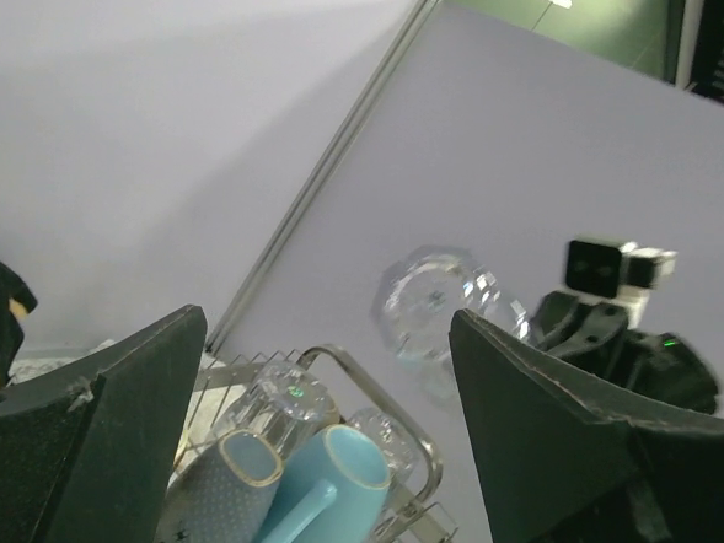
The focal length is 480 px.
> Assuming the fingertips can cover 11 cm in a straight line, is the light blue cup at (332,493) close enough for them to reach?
No
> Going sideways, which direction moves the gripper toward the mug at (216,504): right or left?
left
